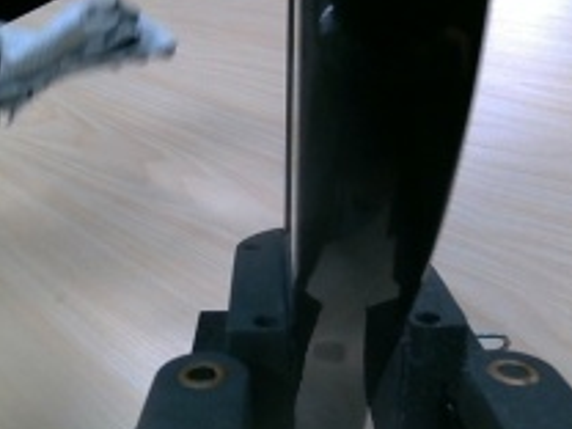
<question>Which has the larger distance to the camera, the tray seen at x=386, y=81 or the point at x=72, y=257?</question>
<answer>point at x=72, y=257</answer>
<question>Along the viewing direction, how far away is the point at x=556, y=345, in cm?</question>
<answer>22.9</answer>
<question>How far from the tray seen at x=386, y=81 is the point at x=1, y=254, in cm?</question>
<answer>32.5</answer>
